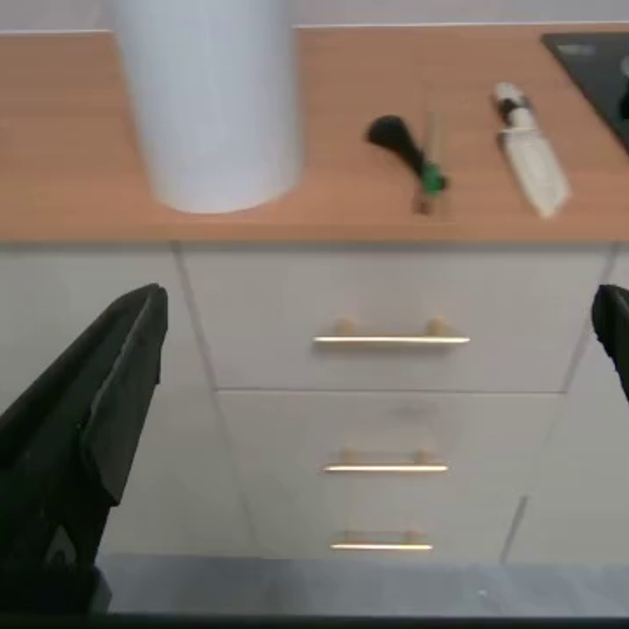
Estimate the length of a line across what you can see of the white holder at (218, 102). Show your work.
Actual size ≈ 13.0 cm
Edges: (131, 109), (297, 96)
Size in pixels = sqrt((297 - 131)^2 + (109 - 96)^2) = 167 px
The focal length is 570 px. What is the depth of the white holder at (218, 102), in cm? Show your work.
Distance = focal length * actual size / size in pixels = 570 * 13.0 / 167 = 44.4 cm
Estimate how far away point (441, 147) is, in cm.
55.0
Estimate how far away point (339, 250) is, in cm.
48.7
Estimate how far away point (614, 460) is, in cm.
69.8
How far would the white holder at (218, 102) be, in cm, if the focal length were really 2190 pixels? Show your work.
Distance = focal length * actual size / size in pixels = 2190 * 13.0 / 167 = 170.5 cm
